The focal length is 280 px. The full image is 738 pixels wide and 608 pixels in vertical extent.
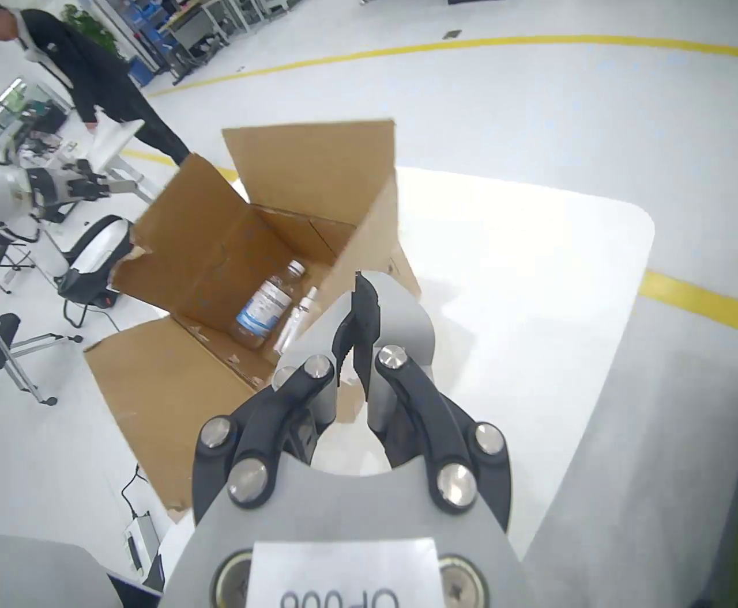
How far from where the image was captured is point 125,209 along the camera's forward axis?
8.833ft

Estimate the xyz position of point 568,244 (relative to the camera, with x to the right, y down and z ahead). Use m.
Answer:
(0.325, -0.079, 0.396)

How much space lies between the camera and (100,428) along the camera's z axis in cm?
152.9

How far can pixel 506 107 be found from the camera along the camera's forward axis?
1425 millimetres

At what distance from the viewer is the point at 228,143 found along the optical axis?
16.62 inches

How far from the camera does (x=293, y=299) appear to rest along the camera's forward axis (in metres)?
0.543

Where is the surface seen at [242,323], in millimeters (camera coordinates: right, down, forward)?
(-200, 48, 496)

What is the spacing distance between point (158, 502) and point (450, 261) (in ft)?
5.197

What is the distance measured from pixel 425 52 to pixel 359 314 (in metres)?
2.650

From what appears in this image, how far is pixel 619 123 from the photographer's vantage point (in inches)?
44.68

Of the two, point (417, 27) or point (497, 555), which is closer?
point (497, 555)

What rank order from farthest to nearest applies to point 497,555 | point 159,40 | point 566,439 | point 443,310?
point 159,40, point 443,310, point 566,439, point 497,555

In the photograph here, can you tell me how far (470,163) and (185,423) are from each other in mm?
1546

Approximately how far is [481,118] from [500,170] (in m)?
0.425

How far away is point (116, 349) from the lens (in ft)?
1.190

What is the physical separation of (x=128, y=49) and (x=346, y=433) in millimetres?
6276

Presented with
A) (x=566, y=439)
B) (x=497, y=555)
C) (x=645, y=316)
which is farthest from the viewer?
(x=645, y=316)

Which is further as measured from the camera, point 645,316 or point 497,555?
point 645,316

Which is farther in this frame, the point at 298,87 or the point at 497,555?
the point at 298,87

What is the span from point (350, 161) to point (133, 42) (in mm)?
6009

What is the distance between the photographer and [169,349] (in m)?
0.370

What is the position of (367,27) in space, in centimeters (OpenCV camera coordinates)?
(14.6, -262.5, 251.3)

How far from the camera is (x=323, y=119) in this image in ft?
6.702
